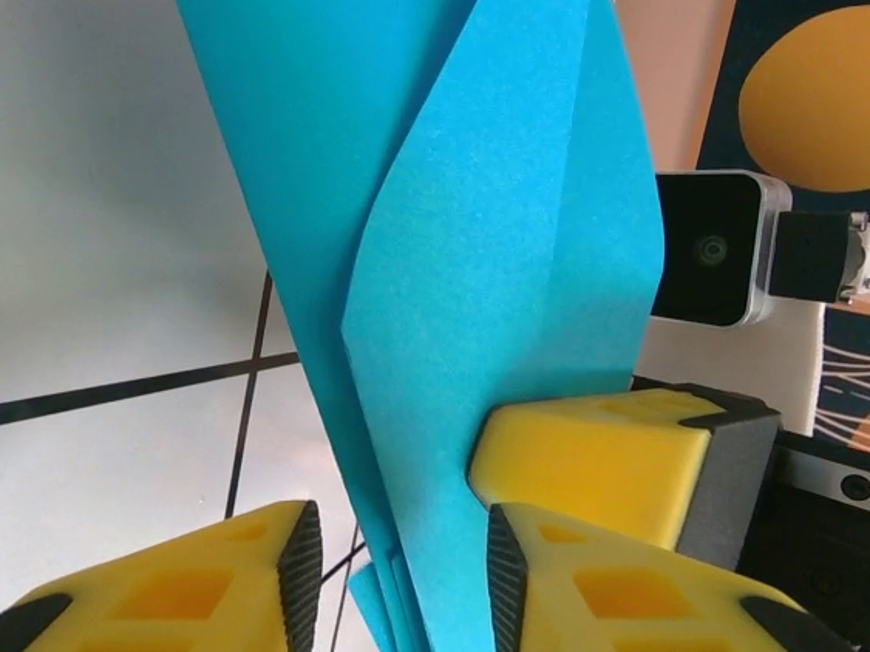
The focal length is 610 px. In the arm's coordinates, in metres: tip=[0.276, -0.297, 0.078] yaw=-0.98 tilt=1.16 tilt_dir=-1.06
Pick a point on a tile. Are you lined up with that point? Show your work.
Tile: at (22, 504)
Spot straight below the gripper: (77, 409)
Gap right in the image ≈ -0.016 m
Gap up in the image ≈ -0.011 m
Image right, in the arm's axes = (cos(yaw), sin(yaw)) = (cos(-0.98), sin(-0.98)) = (0.557, -0.830)
Image up, in the arm's axes = (-sin(yaw), cos(yaw)) = (0.830, 0.557)
Move = gap right * image right + gap up * image up = -0.016 * (0.557, -0.830) + (-0.011) * (0.830, 0.557) = (-0.018, 0.007) m
Target = tip + move = (0.276, -0.297) + (-0.018, 0.007) = (0.258, -0.290) m
Distance to move = sqrt((-0.018)^2 + 0.007^2) = 0.019 m
Lined up (within 0.02 m)? 0.019 < 0.02, so yes
